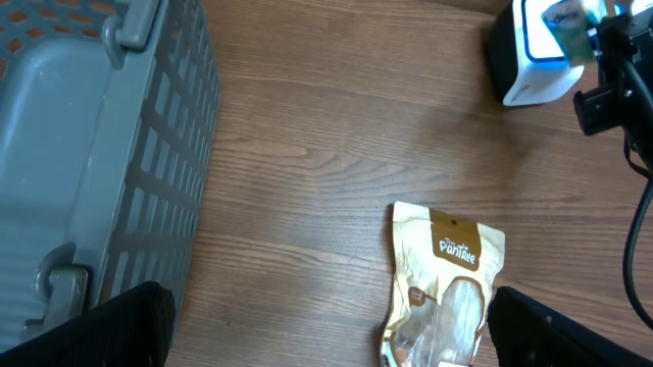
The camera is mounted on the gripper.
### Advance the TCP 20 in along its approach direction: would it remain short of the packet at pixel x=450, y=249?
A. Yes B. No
B

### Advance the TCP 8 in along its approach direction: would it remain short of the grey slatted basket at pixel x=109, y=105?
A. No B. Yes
A

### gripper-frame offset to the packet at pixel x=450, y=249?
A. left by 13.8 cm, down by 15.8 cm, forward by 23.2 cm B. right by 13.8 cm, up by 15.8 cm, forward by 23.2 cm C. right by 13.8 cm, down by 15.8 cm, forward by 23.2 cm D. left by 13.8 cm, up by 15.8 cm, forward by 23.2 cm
C

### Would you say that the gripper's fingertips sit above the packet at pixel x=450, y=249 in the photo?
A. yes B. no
B

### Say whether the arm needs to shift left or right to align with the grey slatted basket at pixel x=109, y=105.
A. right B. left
B

